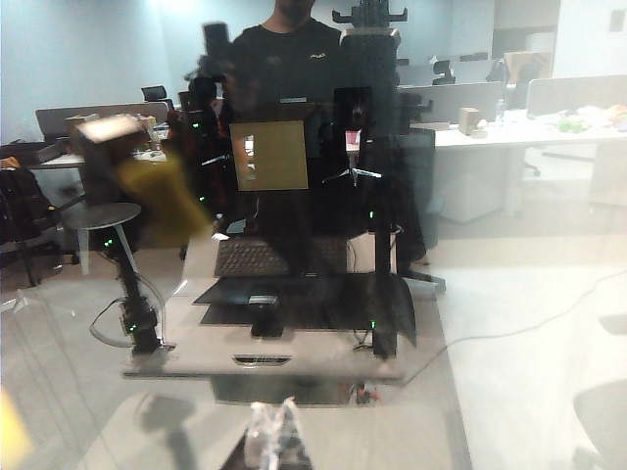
Of the spot at pixel (141, 423) and the spot at pixel (223, 291), nearest the camera position is the spot at pixel (141, 423).
In this image, the depth of the spot at pixel (344, 280) is roughly 140.0 cm.
A straight line from the spot at pixel (316, 448) to the spot at pixel (417, 414) would be 23.3 cm long.
Relative to the camera, the spot at pixel (417, 414) sits at a depth of 96.2 cm.
Judging by eye, the spot at pixel (451, 423) is 93.6 cm from the camera.
The spot at pixel (316, 448) is at a depth of 88.5 cm.
Taking depth into account, the spot at pixel (141, 423) and the spot at pixel (344, 280) are 68.3 cm apart.
